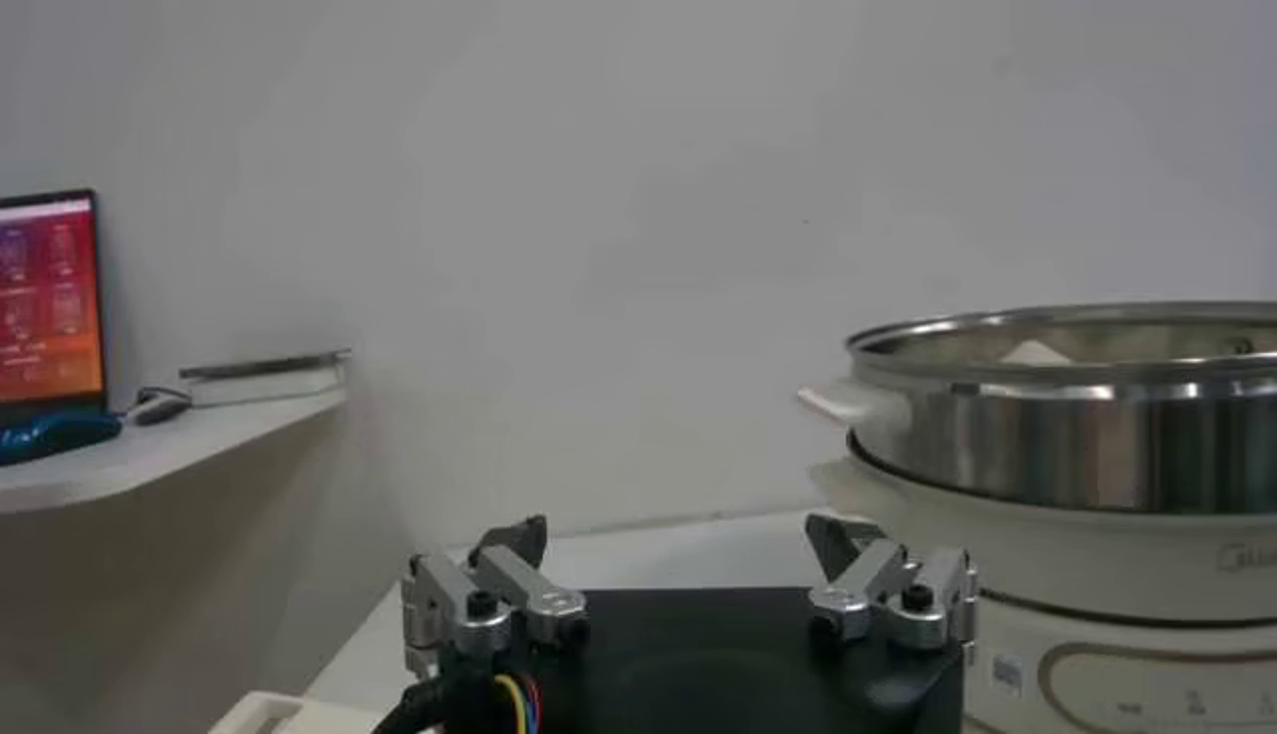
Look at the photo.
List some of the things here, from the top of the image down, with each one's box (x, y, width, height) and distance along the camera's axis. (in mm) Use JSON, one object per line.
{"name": "laptop", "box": [0, 189, 106, 238], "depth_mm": 685}
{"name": "stainless steel steamer pot", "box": [844, 301, 433, 214], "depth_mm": 289}
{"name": "white electric cooker", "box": [798, 303, 479, 431], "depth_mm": 298}
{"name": "blue computer mouse", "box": [0, 411, 122, 56], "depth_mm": 482}

